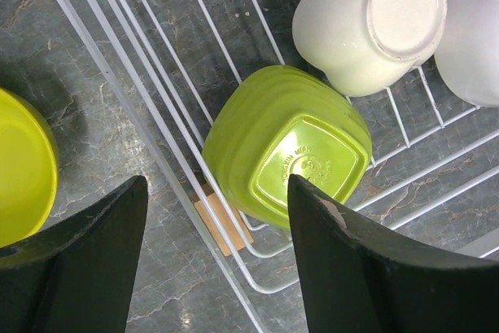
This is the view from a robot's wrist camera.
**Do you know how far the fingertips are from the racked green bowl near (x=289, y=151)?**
Around 2.4 in.

